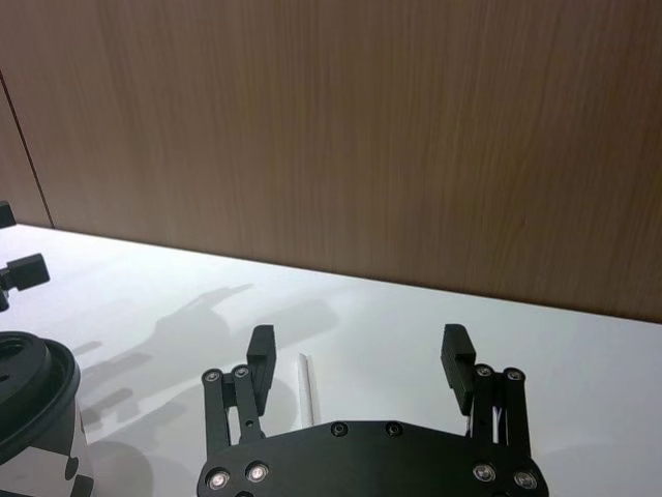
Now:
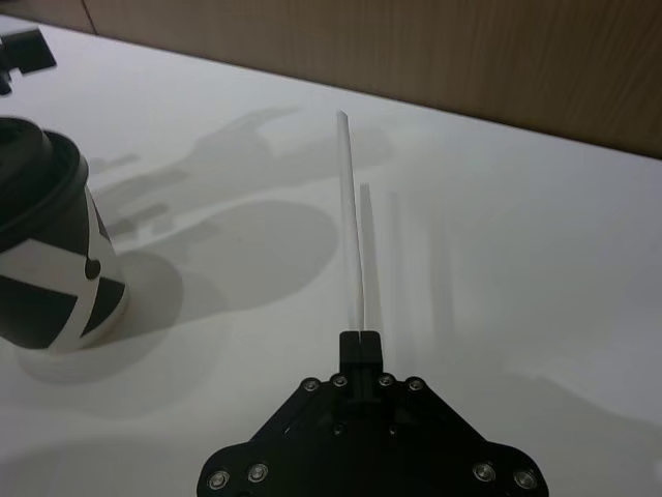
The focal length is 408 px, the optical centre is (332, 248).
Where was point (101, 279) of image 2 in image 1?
[77, 477]
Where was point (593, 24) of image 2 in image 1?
[468, 215]
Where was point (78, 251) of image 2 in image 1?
[62, 451]
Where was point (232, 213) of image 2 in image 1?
[195, 392]
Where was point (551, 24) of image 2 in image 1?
[440, 215]
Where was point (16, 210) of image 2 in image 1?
[20, 421]
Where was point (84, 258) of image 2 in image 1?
[66, 458]
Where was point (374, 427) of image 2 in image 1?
on the gripper
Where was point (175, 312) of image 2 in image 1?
out of view
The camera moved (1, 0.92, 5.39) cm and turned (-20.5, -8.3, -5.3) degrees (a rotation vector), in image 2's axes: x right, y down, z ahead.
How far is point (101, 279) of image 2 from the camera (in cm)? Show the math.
In image 1: (77, 477)
Lens distortion: small
With the camera's turn undone = (77, 477) rotated by (20.5, 8.3, 5.3) degrees = (164, 285)
Disparity in x = 164 - 101 = 63 px
Pixels from centre = 164 - 332 = -168 px
Depth = (focal length · move right - pixels from centre · move ahead) / disparity = (408 · 1 - (-168) · 5.39) / 63 = (408 - (-905.52)) / 63 = 1313.52 / 63 = 20.8 cm
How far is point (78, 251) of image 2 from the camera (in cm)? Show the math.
In image 1: (62, 451)
Lens distortion: small
With the camera's turn undone = (62, 451) rotated by (20.5, 8.3, 5.3) degrees = (151, 264)
Disparity in x = 151 - 78 = 73 px
Pixels from centre = 151 - 332 = -181 px
Depth = (focal length · move right - pixels from centre · move ahead) / disparity = (408 · 1 - (-181) · 5.39) / 73 = (408 - (-975.59)) / 73 = 1383.59 / 73 = 19.0 cm
